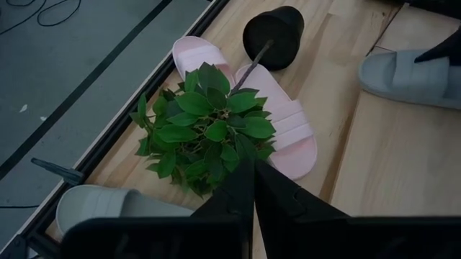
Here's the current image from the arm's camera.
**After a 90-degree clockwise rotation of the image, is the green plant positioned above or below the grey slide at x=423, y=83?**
above

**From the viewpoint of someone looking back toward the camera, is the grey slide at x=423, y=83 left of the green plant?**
yes

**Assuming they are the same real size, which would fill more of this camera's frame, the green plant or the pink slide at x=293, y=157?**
the green plant

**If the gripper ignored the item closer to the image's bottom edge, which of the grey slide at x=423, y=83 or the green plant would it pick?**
the grey slide

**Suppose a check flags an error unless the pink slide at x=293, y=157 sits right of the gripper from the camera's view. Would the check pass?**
yes

